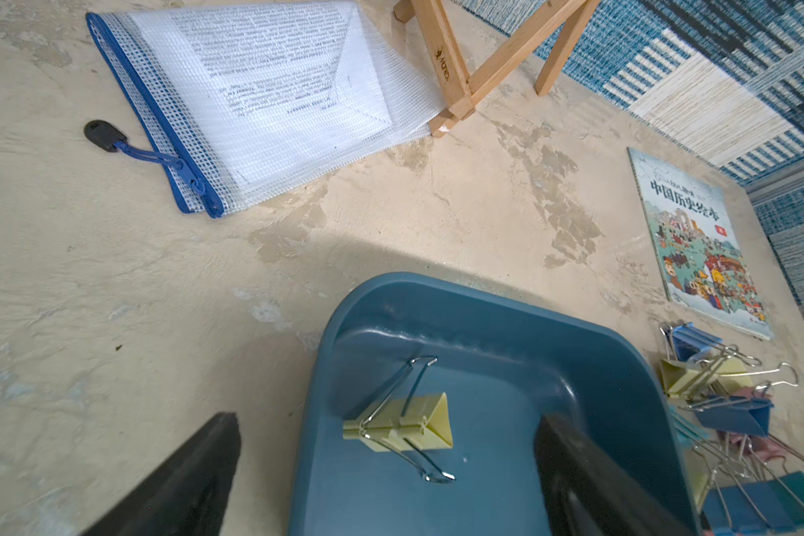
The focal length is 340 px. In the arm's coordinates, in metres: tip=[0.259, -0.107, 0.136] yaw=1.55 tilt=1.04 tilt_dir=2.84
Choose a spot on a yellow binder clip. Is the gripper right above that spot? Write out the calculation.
Yellow binder clip: pixel (416, 420)
Spot straight below the gripper: (298, 434)
Error right in the picture ≈ 0.046 m
Error up in the picture ≈ 0.006 m
Picture right, in the arm's axes = (cos(yaw), sin(yaw)) = (cos(1.55), sin(1.55)) = (0.021, 1.000)
Picture up, in the arm's axes = (-sin(yaw), cos(yaw)) = (-1.000, 0.021)
Move = error right * picture right + error up * picture up = 0.046 * (0.021, 1.000) + 0.006 * (-1.000, 0.021) = (-0.005, 0.046) m
Target = tip + move = (0.259, -0.107) + (-0.005, 0.046) = (0.254, -0.061) m
Length of the move = sqrt((-0.005)^2 + 0.046^2) = 0.046 m
Lined up (within 0.02 m)? 0.046 >= 0.02, so no
